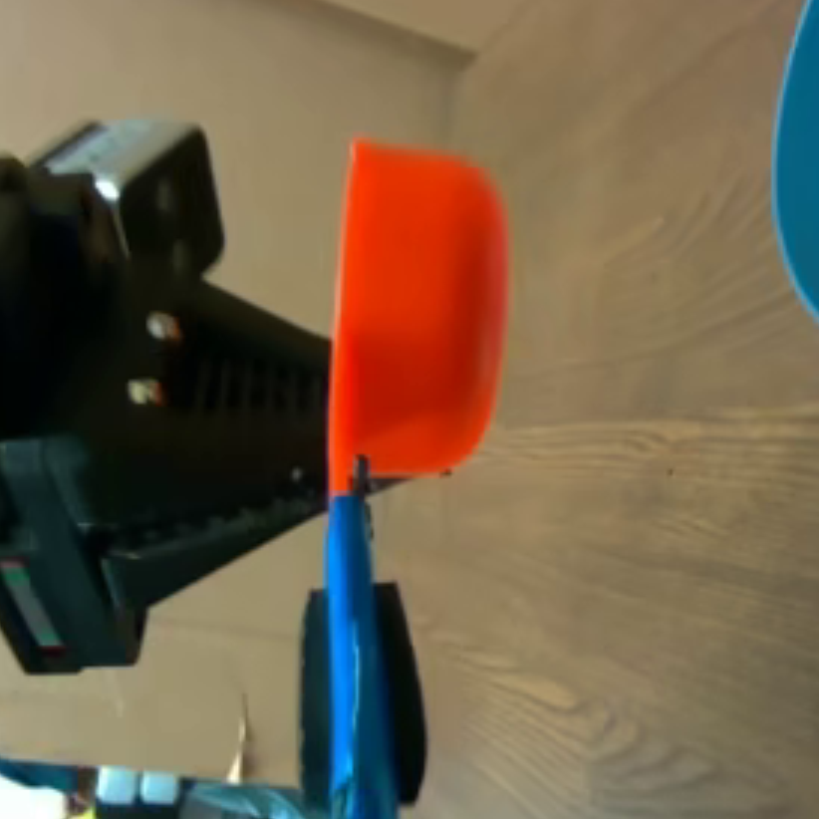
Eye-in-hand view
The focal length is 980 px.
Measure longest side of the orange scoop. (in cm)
5.5cm.
